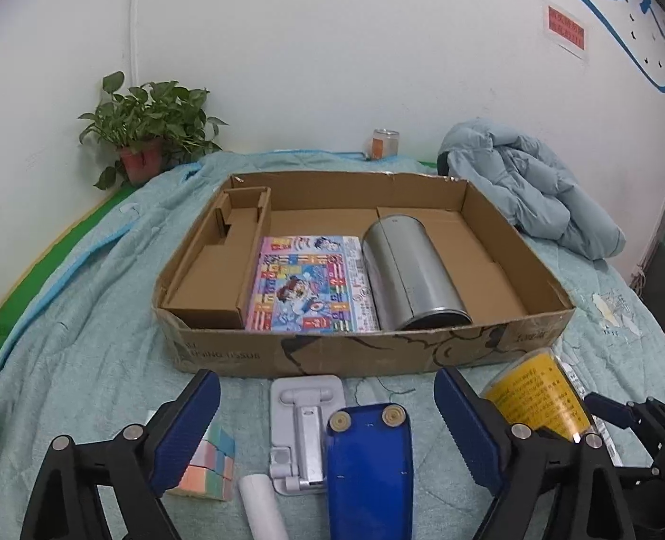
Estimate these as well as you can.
[request] The colourful book seen at (312,287) — depth?
[reply] It's roughly 30.7 centimeters from the lens.
[request] Depth reading at the white folding stand seen at (305,434)?
[reply] 19.7 centimeters.
[request] Find the real distance, not the image one, between the white folding stand seen at (305,434) and the colourful book seen at (312,287).
[reply] Around 15.3 centimeters, point to point.
[request] the light blue jacket seen at (530,192) further than 70 centimeters from cam
[reply] no
[request] For this image, determine the depth of the pastel cube seen at (212,462).
[reply] I'd say 15.3 centimeters.
[request] How far is the blue stapler seen at (369,481) from where the picture was taken?
[reply] It's about 15.3 centimeters away.
[request] the metal can seen at (412,272) vs the surface at (303,134), which is further away
[reply] The more distant is the surface at (303,134).
